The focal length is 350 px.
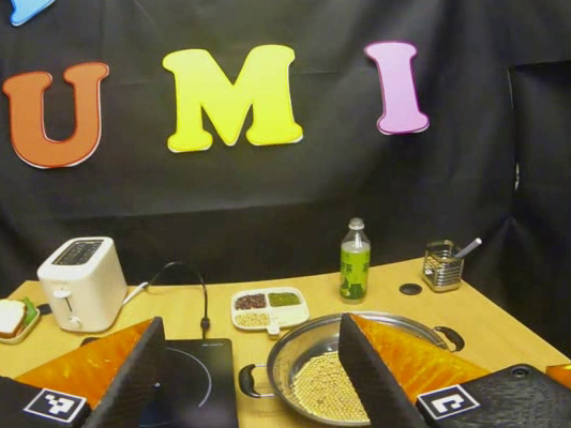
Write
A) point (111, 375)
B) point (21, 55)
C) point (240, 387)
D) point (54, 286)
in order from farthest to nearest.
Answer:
point (21, 55), point (54, 286), point (240, 387), point (111, 375)

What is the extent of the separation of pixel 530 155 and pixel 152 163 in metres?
1.065

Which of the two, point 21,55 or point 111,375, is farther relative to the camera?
point 21,55

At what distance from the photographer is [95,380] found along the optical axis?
87 mm

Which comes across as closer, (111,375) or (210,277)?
(111,375)

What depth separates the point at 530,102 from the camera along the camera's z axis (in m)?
0.770

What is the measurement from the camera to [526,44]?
708mm

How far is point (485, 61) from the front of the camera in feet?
2.676

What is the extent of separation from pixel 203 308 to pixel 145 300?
0.146 metres

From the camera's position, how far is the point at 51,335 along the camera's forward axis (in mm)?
535

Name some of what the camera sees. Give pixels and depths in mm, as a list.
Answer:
- black cloth wall [238,193]: 849 mm

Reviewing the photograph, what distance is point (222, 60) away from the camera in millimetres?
771

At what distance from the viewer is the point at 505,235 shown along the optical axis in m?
0.963

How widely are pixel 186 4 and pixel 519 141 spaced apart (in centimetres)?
105.7

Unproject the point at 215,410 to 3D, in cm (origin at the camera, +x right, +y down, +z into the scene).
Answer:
(-8.2, 29.6, 37.4)

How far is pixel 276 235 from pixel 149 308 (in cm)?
38.6

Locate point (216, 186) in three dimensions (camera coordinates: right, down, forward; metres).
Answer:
(-0.170, -0.076, 0.835)

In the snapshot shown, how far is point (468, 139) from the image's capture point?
2.903 ft
